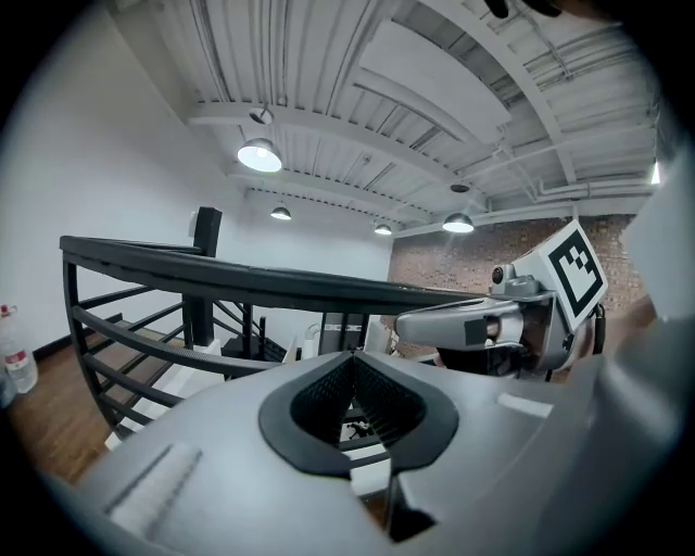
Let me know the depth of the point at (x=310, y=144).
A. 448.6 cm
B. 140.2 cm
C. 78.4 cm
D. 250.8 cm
D.
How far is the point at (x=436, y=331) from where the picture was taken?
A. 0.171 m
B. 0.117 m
B.
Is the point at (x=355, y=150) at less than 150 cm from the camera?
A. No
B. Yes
A.
